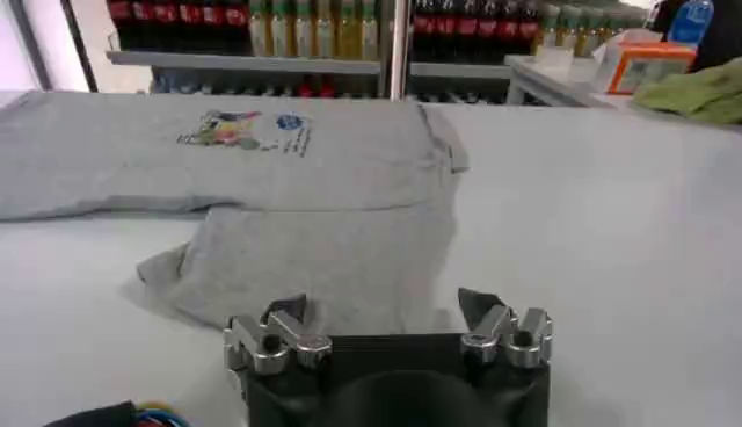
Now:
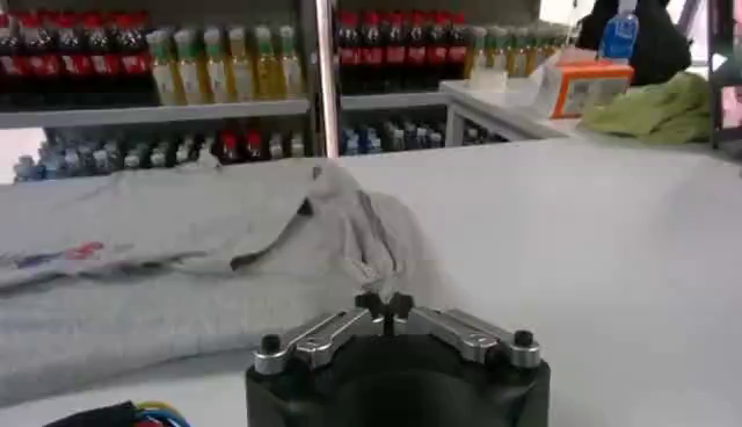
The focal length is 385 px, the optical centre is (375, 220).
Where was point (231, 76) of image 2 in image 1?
[315, 34]
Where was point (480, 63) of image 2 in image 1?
[549, 41]
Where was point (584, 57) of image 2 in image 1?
[650, 38]
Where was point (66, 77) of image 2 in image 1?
[181, 24]
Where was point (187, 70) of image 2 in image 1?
[278, 26]
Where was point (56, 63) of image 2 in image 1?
[174, 11]
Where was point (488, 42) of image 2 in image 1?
[560, 21]
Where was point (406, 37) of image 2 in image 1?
[479, 10]
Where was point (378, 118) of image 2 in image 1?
[442, 88]
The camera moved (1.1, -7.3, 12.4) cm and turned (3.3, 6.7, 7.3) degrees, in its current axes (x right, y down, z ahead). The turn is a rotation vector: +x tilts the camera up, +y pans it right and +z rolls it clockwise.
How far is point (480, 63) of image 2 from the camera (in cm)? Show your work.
Same point in image 1: (549, 41)
Lens distortion: small
Corrected for the turn = (549, 41) rotated by (-3.3, -6.7, -7.3) degrees = (473, 57)
Parallax in x = 473 - 480 = -7 px, too small to triangulate
Depth: about 127.8 cm
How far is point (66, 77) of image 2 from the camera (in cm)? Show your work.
Same point in image 1: (181, 24)
Lens distortion: small
Corrected for the turn = (181, 24) rotated by (-3.3, -6.7, -7.3) degrees = (103, 68)
Parallax in x = 103 - 66 = 37 px
Pixels from centre = 103 - 375 = -272 px
Depth = (focal length * move right - pixels from centre * move ahead) / parallax = (385 * 1.1 - (-272) * 12.4) / 37 = (423.5 - (-3372.8)) / 37 = 3796.3 / 37 = 102.6 cm
